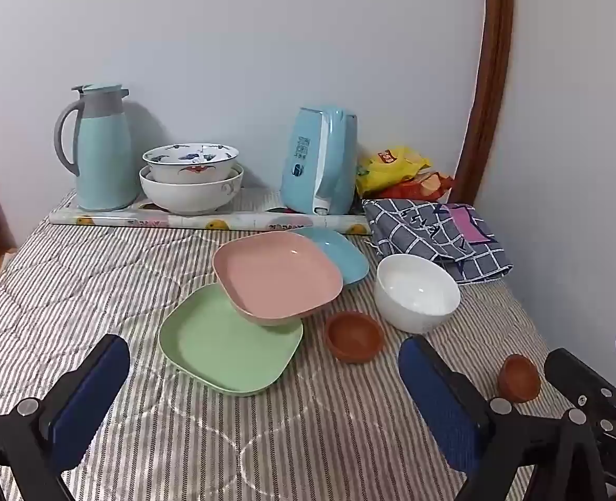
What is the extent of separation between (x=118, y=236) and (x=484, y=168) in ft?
2.842

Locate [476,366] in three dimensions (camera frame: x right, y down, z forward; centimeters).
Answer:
(23.1, 15.4, 37.3)

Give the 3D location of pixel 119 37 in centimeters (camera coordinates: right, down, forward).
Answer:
(-36.4, -43.4, 45.9)

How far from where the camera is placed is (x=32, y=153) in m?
0.525

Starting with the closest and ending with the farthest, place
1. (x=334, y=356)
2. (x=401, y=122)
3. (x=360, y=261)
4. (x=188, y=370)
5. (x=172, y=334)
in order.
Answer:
1. (x=188, y=370)
2. (x=172, y=334)
3. (x=334, y=356)
4. (x=360, y=261)
5. (x=401, y=122)

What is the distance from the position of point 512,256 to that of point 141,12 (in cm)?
97.4

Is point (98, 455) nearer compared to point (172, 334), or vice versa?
point (98, 455)

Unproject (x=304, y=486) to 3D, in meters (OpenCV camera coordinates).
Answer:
(0.005, 0.210, 0.233)

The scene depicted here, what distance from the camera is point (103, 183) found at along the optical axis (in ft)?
1.636

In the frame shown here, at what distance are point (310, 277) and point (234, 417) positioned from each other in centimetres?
19.6

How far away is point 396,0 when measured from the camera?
0.534 metres

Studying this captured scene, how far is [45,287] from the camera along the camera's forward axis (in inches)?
13.79

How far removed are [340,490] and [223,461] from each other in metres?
0.110

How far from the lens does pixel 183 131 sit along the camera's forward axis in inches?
24.11

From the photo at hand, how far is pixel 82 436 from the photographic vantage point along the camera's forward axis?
59 mm

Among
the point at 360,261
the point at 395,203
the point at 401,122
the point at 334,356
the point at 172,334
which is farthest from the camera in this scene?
the point at 401,122

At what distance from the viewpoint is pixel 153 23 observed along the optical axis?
466 millimetres

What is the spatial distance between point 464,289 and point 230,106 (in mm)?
574

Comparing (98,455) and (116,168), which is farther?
(116,168)

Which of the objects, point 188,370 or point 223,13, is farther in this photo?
point 223,13

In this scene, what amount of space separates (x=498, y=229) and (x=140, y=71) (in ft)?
2.955

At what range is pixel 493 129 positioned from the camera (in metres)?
0.691

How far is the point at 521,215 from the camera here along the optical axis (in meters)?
0.635
